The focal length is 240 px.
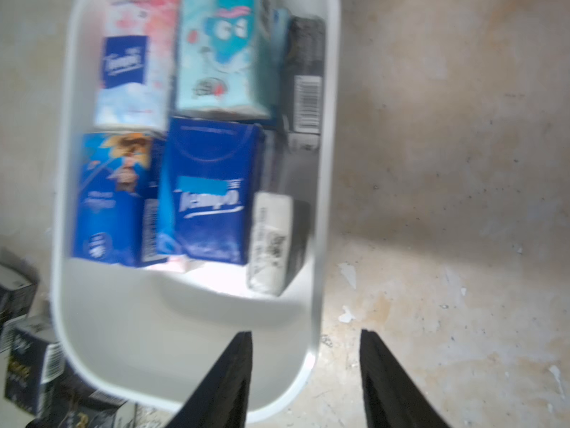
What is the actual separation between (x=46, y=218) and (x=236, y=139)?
235 mm

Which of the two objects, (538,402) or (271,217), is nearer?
(271,217)

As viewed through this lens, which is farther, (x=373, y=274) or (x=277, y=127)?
(x=373, y=274)

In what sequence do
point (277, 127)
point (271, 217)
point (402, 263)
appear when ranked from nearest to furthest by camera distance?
point (271, 217) → point (277, 127) → point (402, 263)

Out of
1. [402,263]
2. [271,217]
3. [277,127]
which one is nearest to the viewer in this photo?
[271,217]

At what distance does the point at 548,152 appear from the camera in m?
0.15

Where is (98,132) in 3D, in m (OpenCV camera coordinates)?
(-0.116, -0.047, 0.154)

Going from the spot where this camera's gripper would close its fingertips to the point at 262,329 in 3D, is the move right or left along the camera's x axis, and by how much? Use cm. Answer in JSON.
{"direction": "left", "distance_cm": 2.2}

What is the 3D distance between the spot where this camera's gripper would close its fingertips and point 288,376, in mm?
46

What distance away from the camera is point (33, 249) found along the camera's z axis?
0.24 meters

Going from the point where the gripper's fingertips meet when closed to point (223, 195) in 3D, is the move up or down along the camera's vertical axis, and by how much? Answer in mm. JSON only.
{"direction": "up", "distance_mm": 59}

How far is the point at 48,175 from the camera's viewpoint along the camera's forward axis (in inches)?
9.47

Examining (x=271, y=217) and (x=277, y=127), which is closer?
(x=271, y=217)

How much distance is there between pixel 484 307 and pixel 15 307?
386mm

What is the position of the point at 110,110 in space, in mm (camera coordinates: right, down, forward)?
(-104, -58, 148)

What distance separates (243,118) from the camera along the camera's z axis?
13.9 cm

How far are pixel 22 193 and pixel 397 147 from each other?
349 mm

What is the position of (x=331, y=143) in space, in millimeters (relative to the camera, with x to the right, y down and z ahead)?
(24, -32, 117)

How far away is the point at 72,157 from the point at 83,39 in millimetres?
69

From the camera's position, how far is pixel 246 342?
8.8cm

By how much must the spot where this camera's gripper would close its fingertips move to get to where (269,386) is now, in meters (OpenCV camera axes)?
(-0.013, 0.040, 0.039)

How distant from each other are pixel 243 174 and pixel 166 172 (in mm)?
44

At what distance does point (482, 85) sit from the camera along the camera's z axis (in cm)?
15.7

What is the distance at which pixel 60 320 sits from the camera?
5.84 inches

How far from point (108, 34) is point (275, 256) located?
164mm

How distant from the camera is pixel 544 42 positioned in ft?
0.49

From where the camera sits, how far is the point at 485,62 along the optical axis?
156 millimetres
